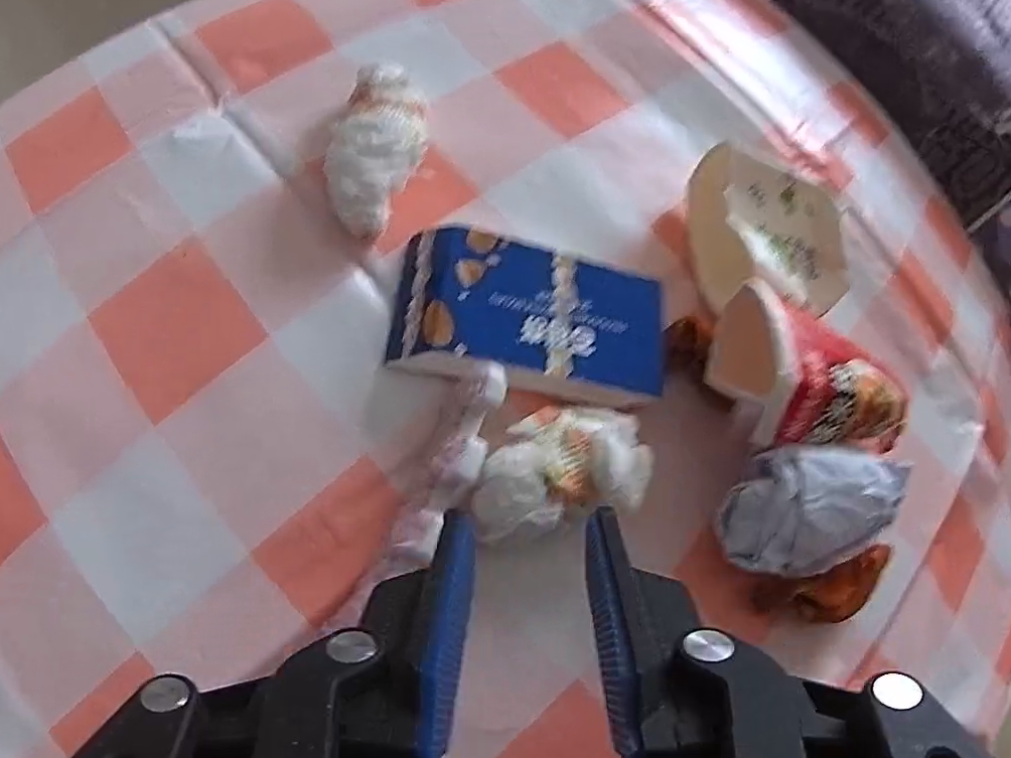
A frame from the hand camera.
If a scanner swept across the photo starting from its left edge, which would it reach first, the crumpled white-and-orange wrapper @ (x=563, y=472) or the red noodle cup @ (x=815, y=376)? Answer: the crumpled white-and-orange wrapper
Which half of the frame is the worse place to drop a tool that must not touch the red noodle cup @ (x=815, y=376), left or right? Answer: right
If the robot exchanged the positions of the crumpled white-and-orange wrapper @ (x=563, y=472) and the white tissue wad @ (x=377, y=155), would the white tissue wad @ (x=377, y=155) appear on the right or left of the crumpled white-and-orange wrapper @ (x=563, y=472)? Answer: right
